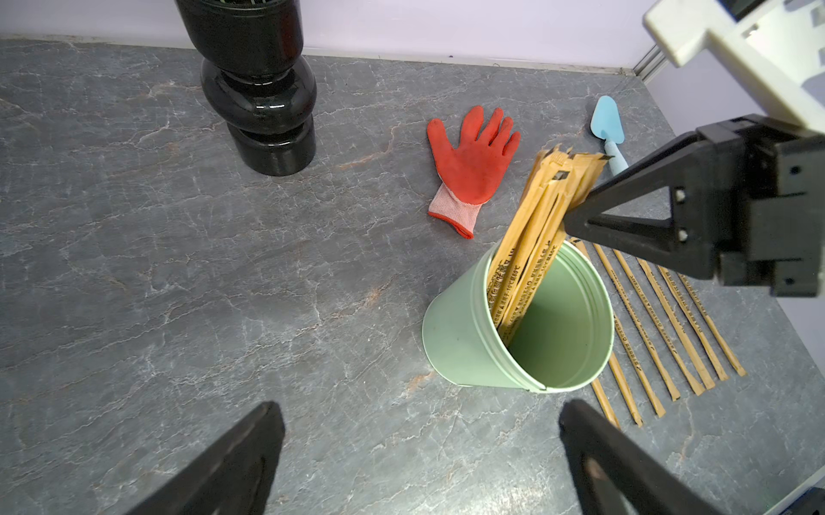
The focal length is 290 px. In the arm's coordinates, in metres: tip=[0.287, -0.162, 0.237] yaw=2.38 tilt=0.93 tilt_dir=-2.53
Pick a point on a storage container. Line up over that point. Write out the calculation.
Storage container: pixel (460, 343)
Where the gripper would land: (360, 404)
Gap right in the picture ≈ 0.067 m
Gap up in the picture ≈ 0.043 m
Picture right, in the arm's axes = (cos(yaw), sin(yaw)) = (cos(2.38), sin(2.38)) = (-0.724, 0.690)
Picture up, in the arm's axes = (-sin(yaw), cos(yaw)) = (-0.690, -0.724)
Move = gap right · picture right + gap up · picture up = 0.067 · (-0.724, 0.690) + 0.043 · (-0.690, -0.724) = (-0.078, 0.015) m
Goal = tip + move = (0.287, -0.162) + (-0.078, 0.015) = (0.209, -0.147) m
Distance to move = √((-0.078)² + 0.015²) = 0.079 m
Lined up already (within 0.02 m)? 0.079 ≥ 0.02, so no
